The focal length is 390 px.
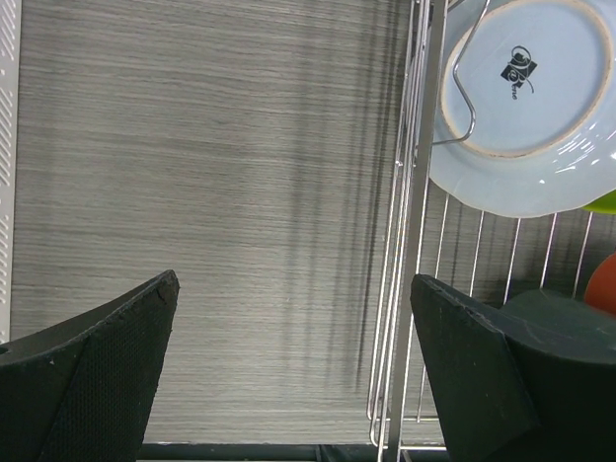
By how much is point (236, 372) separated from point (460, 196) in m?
0.21

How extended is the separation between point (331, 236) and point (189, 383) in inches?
6.10

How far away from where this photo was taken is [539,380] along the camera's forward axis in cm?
7.2

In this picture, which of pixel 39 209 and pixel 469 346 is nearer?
pixel 469 346

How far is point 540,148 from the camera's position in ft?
0.67

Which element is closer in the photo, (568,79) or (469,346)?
(469,346)

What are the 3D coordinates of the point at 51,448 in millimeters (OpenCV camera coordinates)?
(-49, 42, 73)

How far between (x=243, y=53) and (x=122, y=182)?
12.2 centimetres

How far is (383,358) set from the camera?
0.31m

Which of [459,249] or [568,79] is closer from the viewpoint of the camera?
[568,79]

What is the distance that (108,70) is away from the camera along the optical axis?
0.26 meters

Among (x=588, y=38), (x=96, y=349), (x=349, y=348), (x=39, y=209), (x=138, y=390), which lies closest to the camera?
(x=96, y=349)

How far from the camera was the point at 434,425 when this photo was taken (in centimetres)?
32.5

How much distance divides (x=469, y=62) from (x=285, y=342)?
22.6cm

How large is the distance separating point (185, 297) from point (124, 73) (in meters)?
0.16

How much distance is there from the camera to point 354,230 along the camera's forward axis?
295mm

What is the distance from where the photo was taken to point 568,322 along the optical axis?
254 mm

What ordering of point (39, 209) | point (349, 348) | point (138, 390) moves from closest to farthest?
point (138, 390), point (39, 209), point (349, 348)

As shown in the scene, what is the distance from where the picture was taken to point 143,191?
0.888 ft

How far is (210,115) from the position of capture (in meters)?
0.27

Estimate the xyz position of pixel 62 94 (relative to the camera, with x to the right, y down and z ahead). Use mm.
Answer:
(-164, -91, 256)

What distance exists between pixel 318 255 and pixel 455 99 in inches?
5.54

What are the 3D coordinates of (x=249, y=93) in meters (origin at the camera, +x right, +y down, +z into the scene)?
(-0.041, -0.097, 0.273)
